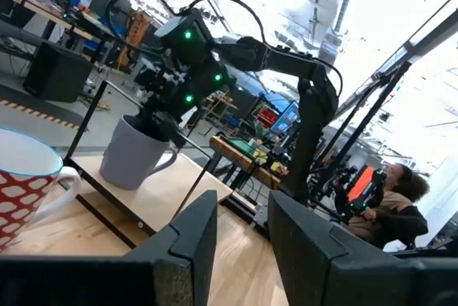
end effector tip to the white handle at pixel 68,173 distance (centimeters):
25.3
